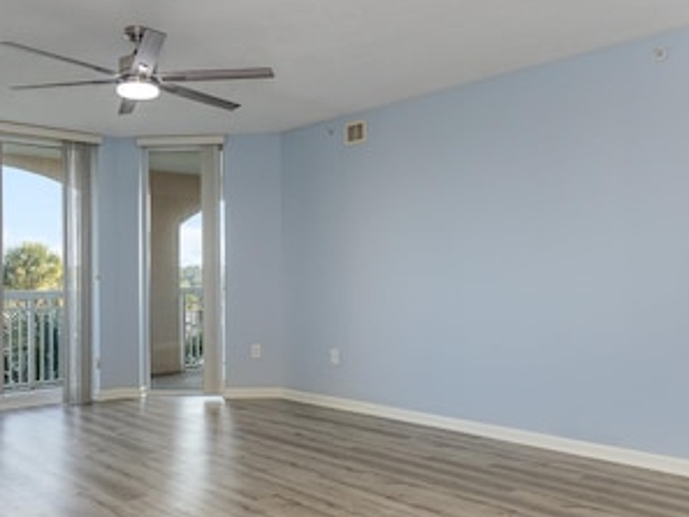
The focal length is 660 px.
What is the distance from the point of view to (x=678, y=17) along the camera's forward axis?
3870 millimetres

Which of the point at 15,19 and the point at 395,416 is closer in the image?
the point at 15,19

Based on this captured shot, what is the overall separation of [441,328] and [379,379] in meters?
0.76

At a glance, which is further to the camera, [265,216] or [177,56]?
[265,216]

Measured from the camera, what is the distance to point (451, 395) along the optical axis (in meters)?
5.02

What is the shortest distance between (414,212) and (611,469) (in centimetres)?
228

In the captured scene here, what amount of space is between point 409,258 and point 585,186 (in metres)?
1.42

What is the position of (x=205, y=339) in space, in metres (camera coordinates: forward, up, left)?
(6.18, -0.79, 1.36)

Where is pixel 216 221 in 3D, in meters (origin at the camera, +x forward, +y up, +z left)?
(6.23, 0.35, 1.25)

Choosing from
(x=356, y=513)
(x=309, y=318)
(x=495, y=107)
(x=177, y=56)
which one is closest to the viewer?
(x=356, y=513)

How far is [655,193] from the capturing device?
4.15 metres

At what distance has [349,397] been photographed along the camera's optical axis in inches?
225

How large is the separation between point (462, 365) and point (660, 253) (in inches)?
59.8

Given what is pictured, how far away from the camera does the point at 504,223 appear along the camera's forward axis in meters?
4.80

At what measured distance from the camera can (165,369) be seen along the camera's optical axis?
23.7 feet

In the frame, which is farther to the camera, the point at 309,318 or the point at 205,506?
the point at 309,318

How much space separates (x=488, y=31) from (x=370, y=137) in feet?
5.95

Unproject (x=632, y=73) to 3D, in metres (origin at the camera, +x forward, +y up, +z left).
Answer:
(4.24, 1.10, -1.68)

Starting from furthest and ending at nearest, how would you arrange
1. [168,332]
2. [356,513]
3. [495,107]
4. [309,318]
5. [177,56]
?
[168,332]
[309,318]
[495,107]
[177,56]
[356,513]

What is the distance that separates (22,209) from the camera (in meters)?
5.66

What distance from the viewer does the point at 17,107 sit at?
4885 mm

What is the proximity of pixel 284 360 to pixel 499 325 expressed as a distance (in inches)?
88.9

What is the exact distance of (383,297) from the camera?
5.49 meters
